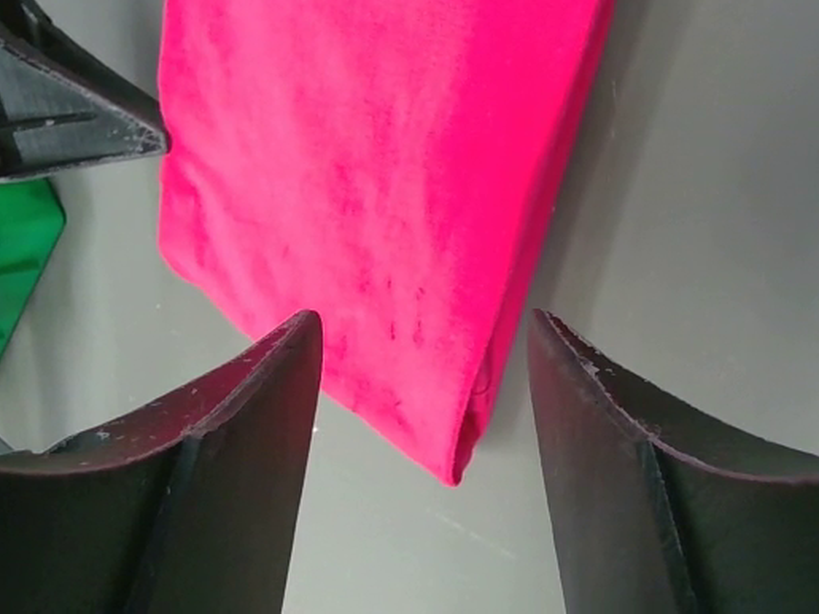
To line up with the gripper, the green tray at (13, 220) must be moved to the right in this image.
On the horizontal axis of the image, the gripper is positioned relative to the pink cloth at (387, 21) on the right.
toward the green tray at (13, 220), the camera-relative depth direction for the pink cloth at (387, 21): farther
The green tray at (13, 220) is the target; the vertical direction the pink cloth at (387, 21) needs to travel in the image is down.
